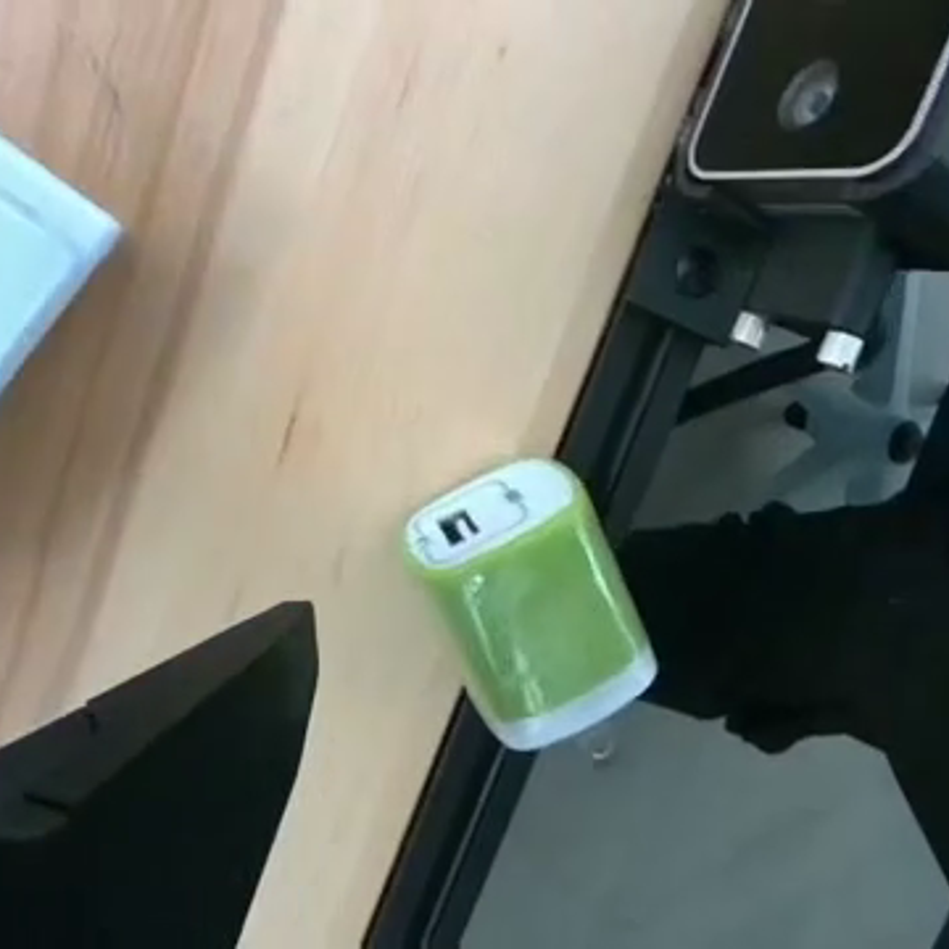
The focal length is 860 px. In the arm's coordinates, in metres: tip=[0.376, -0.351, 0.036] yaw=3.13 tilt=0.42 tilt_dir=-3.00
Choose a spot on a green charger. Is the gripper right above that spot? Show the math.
Green charger: pixel (528, 599)
Spot straight below the gripper: (547, 590)
Gap right in the picture ≈ -0.003 m
Gap up in the picture ≈ -0.002 m
Picture right, in the arm's axes = (cos(yaw), sin(yaw)) = (cos(3.13), sin(3.13)) = (-1.000, 0.012)
Picture up, in the arm's axes = (-sin(yaw), cos(yaw)) = (-0.012, -1.000)
Move = gap right × picture right + gap up × picture up = -0.003 × (-1.000, 0.012) + (-0.002) × (-0.012, -1.000) = (0.003, 0.002) m
New position = tip + move = (0.376, -0.351) + (0.003, 0.002) = (0.379, -0.349) m
Length of the move = √(0.003² + 0.002²) = 0.004 m
Lined up (within 0.02 m)? 0.004 < 0.02, so yes
